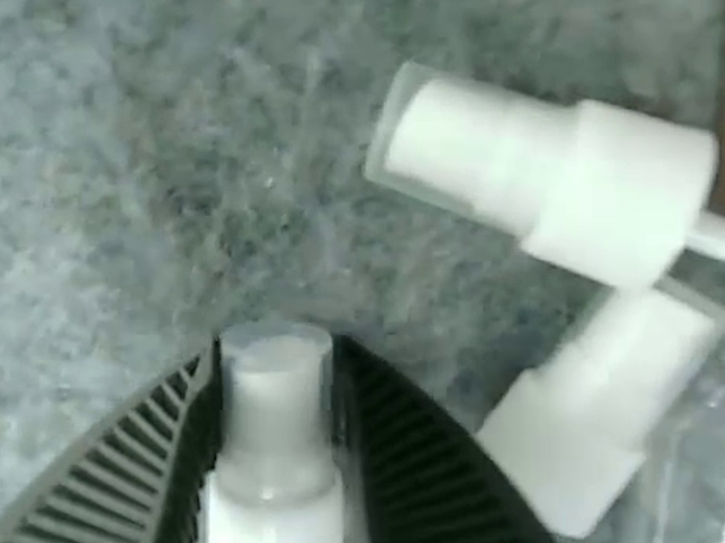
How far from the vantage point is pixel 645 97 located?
0.108 metres

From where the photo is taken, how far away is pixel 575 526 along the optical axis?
0.378 feet

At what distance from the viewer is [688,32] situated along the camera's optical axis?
0.104 meters

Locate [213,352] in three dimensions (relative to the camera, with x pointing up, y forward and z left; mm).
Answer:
(-13, 115, 25)

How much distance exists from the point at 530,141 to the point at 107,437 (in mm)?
72

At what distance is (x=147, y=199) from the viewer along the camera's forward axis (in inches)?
4.24

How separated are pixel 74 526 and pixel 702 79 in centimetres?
10.5

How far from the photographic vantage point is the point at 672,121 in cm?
10.9

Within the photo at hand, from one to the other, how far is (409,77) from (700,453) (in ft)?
0.258

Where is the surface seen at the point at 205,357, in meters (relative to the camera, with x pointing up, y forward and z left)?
(-0.014, 0.114, 0.026)

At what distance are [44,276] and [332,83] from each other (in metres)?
0.055

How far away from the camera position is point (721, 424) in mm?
120

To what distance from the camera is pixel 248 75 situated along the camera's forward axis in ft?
0.340

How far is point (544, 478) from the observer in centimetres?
11.3

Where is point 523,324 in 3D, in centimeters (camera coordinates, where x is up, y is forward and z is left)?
(-0.9, 11.7, -2.6)

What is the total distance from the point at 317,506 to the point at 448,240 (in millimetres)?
47

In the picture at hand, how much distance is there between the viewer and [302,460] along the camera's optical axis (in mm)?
112
